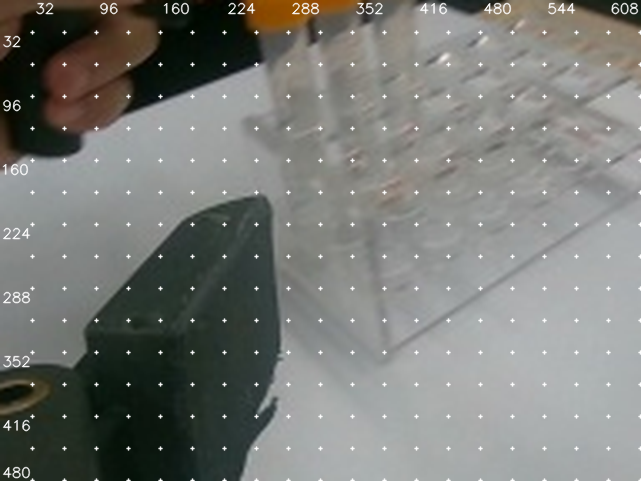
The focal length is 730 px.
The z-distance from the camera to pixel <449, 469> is 9 inches.
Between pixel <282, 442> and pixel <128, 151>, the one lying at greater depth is pixel <128, 151>.
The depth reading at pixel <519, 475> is 9 inches.
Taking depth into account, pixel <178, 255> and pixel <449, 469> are 7 inches apart.
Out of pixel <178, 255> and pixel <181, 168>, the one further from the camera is pixel <181, 168>.
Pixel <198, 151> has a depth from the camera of 17 inches.
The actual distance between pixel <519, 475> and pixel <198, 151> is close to 11 inches.
